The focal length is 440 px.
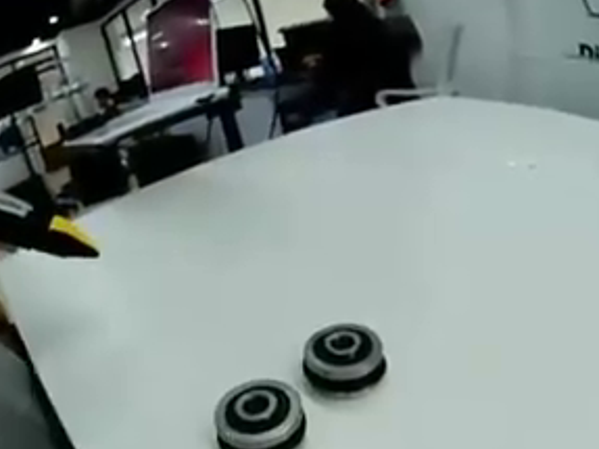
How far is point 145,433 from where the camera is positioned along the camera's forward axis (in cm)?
20.3

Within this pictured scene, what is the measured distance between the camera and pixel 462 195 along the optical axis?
45.5 centimetres

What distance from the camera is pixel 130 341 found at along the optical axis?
0.285 meters

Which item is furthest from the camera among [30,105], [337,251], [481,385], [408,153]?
[30,105]

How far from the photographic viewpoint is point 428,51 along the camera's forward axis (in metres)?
2.253

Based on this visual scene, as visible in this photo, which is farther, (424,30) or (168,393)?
(424,30)

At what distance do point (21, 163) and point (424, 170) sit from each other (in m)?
3.604

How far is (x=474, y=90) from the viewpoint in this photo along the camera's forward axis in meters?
2.083

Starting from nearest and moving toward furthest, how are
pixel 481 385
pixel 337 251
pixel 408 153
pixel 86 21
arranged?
pixel 481 385, pixel 337 251, pixel 408 153, pixel 86 21

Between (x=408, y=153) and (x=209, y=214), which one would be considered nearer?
(x=209, y=214)

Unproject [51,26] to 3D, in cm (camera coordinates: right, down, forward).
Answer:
(-290.3, -272.8, 456.6)

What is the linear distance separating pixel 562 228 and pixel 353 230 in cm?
20.1

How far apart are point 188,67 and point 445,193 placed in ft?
1.888

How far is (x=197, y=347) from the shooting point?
26.9cm

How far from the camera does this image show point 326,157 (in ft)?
2.157

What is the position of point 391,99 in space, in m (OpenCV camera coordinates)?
(0.431, -0.599, 1.988)

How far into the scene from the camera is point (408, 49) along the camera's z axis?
232.2cm

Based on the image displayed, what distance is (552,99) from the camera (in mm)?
1768

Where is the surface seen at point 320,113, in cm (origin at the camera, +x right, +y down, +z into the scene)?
(11.6, -57.3, 222.7)

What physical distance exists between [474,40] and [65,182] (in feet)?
11.564

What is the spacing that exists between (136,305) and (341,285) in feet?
0.529

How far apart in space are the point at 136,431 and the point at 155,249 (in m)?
0.250

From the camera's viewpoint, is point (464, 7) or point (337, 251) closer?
point (337, 251)
